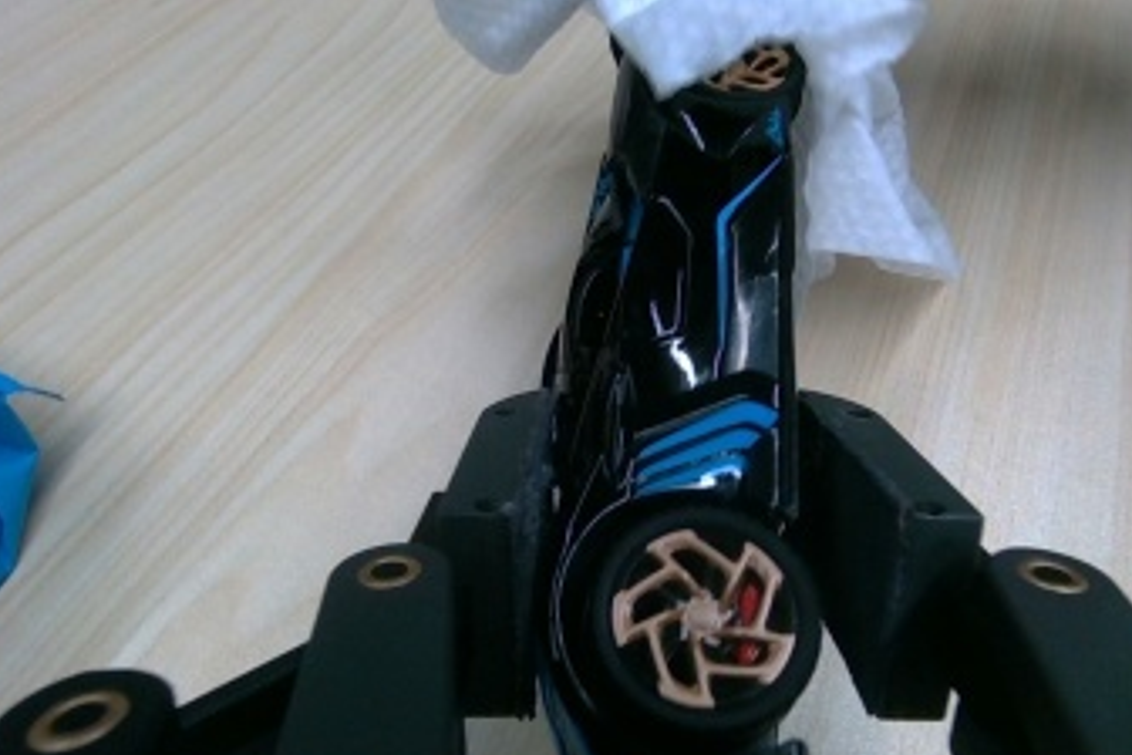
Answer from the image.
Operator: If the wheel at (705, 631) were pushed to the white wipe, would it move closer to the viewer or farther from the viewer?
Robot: farther
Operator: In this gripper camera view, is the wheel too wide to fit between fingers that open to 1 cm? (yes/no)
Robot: yes
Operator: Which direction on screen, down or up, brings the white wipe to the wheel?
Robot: down
